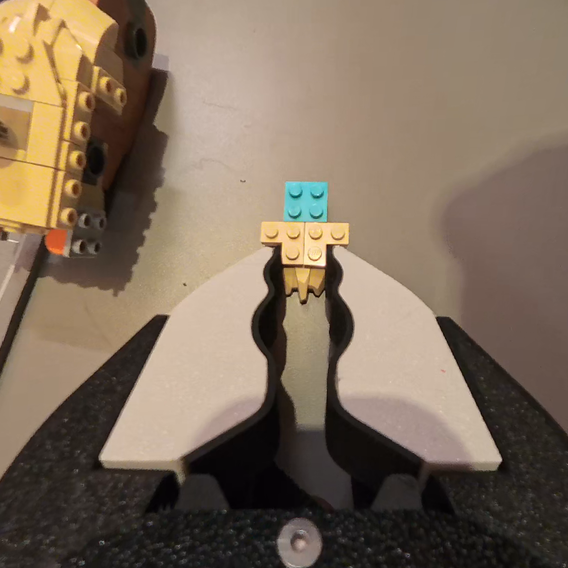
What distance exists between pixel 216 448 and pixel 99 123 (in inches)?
4.77

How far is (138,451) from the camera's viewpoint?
6.5 cm

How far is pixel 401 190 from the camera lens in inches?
6.20

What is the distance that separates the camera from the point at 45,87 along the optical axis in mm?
105

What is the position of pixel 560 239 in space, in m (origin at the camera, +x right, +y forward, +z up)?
(0.116, 0.152, 0.018)

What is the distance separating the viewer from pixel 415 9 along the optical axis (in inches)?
7.07

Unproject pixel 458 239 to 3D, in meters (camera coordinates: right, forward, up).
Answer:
(0.072, 0.152, 0.018)

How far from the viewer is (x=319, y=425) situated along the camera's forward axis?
136mm

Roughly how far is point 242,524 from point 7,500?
0.036m

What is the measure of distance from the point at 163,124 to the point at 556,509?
0.174m

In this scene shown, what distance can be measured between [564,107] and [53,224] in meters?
0.211

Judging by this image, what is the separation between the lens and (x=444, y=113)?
166mm

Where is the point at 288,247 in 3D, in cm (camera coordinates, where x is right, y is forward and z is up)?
(0.2, 13.9, 1.3)

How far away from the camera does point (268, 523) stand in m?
0.051

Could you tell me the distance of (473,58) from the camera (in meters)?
0.173

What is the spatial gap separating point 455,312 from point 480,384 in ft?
0.253

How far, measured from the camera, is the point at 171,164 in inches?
6.28
